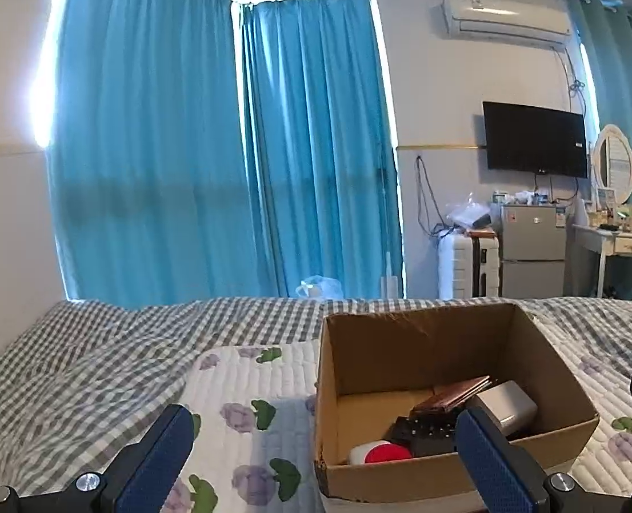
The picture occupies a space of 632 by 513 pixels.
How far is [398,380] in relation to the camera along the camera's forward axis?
1.214ft

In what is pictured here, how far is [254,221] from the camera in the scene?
7.364ft

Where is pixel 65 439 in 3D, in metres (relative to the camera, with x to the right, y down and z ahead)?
(-0.218, 0.145, 0.213)

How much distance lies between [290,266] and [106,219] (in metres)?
1.426

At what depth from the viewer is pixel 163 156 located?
1320mm

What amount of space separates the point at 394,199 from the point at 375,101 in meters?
0.654

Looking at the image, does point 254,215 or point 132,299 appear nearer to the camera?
point 132,299

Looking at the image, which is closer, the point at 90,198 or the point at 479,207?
the point at 90,198

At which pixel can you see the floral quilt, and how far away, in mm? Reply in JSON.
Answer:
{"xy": [246, 499], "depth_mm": 234}

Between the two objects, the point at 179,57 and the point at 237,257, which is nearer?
the point at 179,57

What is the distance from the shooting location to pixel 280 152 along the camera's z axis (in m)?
2.236

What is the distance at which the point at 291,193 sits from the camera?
227.0 centimetres

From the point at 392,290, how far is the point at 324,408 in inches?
80.52

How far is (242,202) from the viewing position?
82.40 inches

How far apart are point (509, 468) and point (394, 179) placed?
217.2 centimetres

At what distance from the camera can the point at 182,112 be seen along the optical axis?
1.462m

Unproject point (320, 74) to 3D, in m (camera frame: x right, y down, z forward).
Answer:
(0.022, -1.219, 2.119)

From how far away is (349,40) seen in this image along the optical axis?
2036mm
